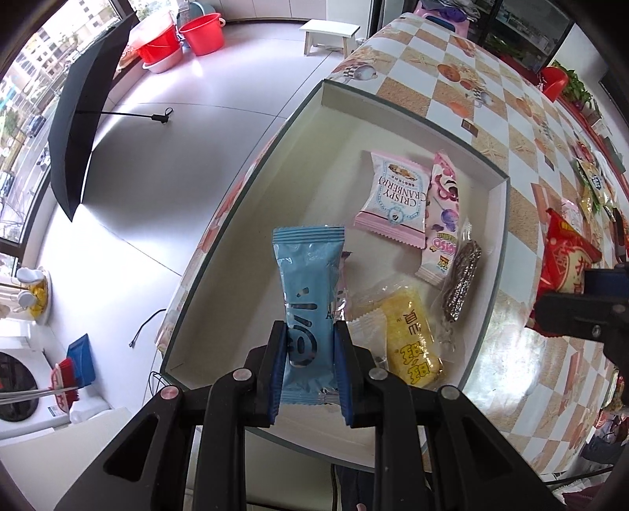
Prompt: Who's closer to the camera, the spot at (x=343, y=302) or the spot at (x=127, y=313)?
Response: spot at (x=343, y=302)

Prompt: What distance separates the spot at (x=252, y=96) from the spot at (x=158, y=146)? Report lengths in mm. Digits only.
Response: 491

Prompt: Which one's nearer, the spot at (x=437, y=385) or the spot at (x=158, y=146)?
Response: spot at (x=437, y=385)

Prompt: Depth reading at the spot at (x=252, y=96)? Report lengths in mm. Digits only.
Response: 879

